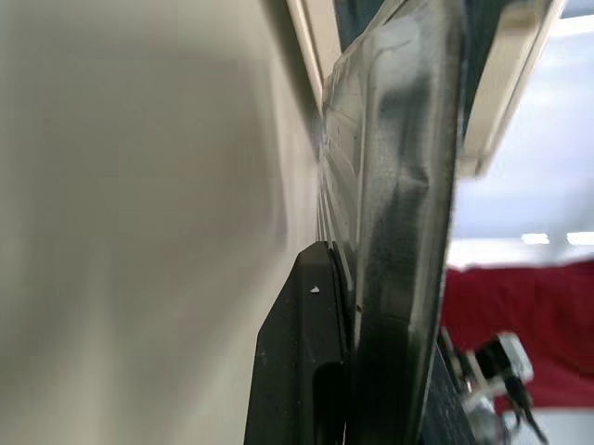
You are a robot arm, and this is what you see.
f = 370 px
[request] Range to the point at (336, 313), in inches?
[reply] 2.6
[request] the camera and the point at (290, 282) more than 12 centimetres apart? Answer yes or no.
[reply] No
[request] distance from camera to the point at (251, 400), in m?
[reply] 0.057
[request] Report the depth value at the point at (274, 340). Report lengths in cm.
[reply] 6.4
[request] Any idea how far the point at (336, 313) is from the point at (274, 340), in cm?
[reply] 1.2
